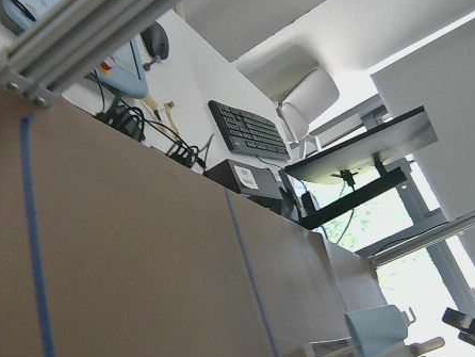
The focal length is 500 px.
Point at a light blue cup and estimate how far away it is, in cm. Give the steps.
Position in the image: (376, 327)
Edges: (352, 337), (407, 318)
Span in pixels = sqrt((407 - 352)^2 + (337 - 318)^2) = 58 px
Real span ≈ 9.2 cm
Distance from the camera = focal length * real span / span in pixels = 500 * 9.2 / 58 = 79.3 cm
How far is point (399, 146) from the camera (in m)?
1.198
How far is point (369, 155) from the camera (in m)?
1.162
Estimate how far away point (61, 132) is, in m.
0.550
